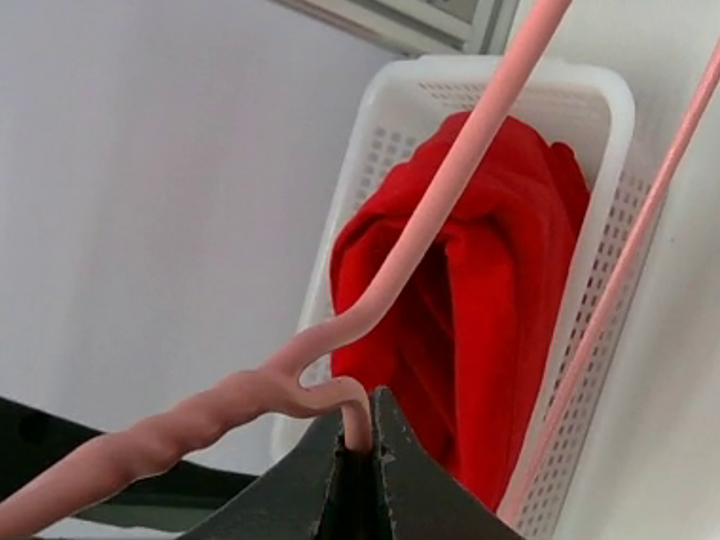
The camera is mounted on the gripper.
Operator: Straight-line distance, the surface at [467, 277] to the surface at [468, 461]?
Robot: 9.7cm
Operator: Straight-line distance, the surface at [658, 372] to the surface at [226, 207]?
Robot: 37.0cm
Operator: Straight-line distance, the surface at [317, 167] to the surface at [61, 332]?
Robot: 25.6cm
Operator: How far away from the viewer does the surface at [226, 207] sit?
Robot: 63.9cm
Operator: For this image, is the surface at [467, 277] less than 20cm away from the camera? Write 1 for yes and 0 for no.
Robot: 0
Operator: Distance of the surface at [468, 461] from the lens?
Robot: 36.2cm
